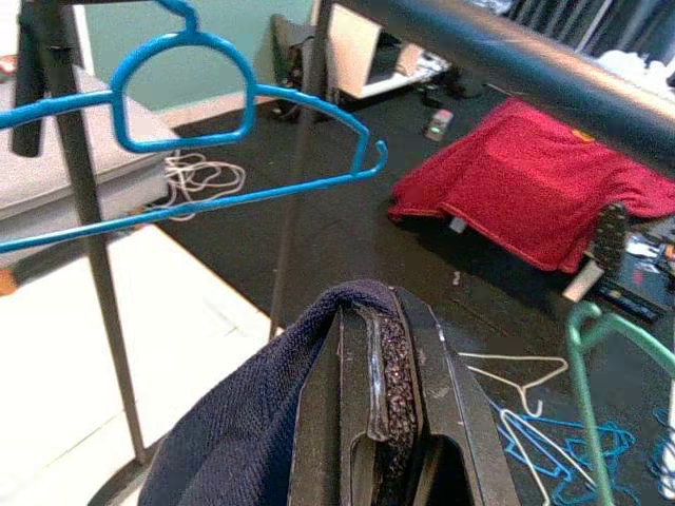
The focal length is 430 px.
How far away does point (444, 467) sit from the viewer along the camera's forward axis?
6.5cm

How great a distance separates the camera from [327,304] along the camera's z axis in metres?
0.097

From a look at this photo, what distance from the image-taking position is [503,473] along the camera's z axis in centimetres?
6.4

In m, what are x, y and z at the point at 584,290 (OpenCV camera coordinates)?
(0.807, 0.139, 1.389)

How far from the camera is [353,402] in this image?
0.223 feet

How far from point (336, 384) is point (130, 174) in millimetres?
1116

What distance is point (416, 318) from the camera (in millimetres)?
89

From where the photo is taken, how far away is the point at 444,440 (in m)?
0.066

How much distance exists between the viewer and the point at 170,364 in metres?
0.963

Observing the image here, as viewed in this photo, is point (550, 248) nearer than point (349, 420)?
No

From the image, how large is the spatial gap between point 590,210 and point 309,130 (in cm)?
88.1

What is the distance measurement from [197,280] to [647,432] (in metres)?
1.245

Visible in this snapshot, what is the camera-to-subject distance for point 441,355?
0.079 m

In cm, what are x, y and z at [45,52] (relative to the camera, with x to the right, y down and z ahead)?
(-17.5, -11.7, 25.6)

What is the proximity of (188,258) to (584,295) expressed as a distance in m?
1.291

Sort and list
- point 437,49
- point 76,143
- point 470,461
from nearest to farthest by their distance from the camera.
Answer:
1. point 470,461
2. point 437,49
3. point 76,143

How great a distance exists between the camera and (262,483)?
83 millimetres

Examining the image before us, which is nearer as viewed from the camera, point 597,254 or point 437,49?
point 437,49

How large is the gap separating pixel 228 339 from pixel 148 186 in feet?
1.479

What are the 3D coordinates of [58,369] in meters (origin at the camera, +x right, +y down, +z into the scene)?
(-0.588, 0.257, 0.898)

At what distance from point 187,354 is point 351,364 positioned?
100.6 centimetres

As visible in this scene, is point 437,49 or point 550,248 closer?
point 437,49

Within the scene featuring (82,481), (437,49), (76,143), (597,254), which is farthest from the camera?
(597,254)
